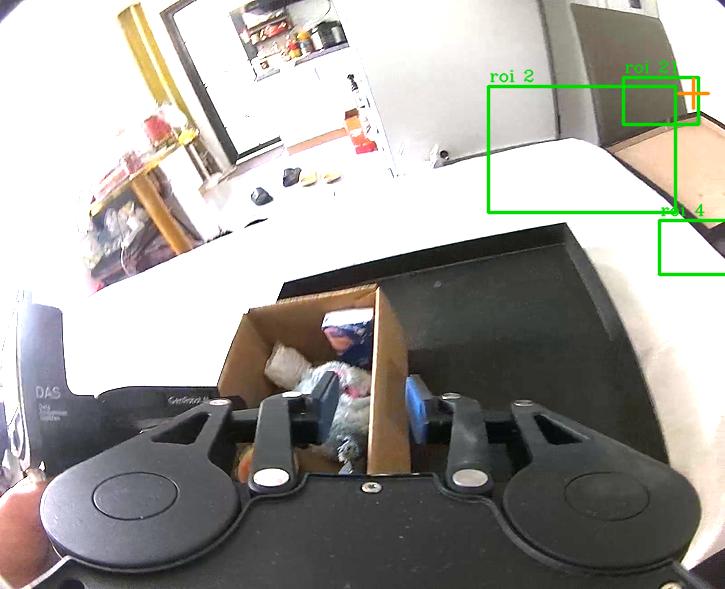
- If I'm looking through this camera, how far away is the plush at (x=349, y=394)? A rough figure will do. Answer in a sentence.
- The camera sees the plush at (x=349, y=394) at a depth of 267 millimetres.
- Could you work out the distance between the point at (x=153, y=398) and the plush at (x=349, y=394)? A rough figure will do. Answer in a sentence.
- The distance from the point at (x=153, y=398) to the plush at (x=349, y=394) is 156 millimetres.
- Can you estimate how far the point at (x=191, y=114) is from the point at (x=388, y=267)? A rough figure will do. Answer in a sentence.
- The distance from the point at (x=388, y=267) to the point at (x=191, y=114) is 3125 millimetres.
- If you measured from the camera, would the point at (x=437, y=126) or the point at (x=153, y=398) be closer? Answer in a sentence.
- Of the point at (x=437, y=126) and the point at (x=153, y=398), the camera is closer to the point at (x=153, y=398).
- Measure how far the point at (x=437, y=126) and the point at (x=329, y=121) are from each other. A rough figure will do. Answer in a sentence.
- The distance separating the point at (x=437, y=126) and the point at (x=329, y=121) is roughly 1299 millimetres.
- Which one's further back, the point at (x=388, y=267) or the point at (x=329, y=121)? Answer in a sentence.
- Between the point at (x=388, y=267) and the point at (x=329, y=121), the object deeper in the scene is the point at (x=329, y=121).
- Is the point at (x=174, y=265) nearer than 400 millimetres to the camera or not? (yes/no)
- no
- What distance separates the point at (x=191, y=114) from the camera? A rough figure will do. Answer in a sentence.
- The camera sees the point at (x=191, y=114) at a depth of 2459 millimetres.
